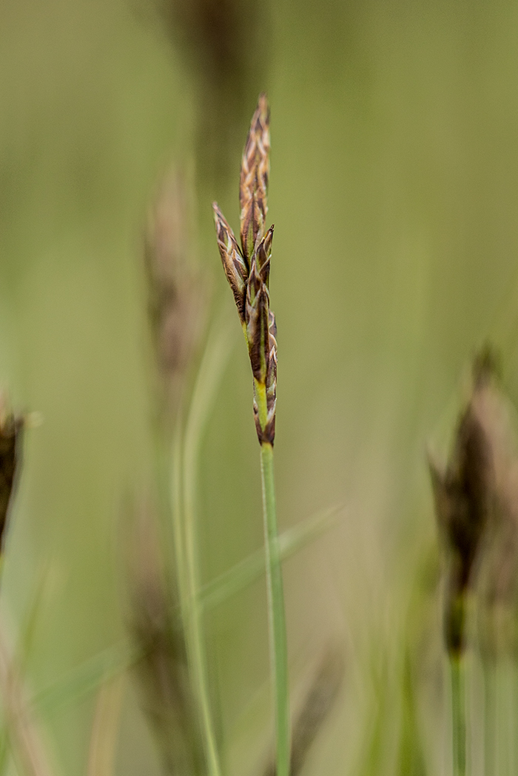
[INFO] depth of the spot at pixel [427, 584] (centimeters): 8.6
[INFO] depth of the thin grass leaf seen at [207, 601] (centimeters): 8.5
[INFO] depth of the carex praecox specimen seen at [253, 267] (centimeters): 6.0
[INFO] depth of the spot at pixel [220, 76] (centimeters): 10.3
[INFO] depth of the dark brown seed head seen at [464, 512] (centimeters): 6.8
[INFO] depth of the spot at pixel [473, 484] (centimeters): 6.9
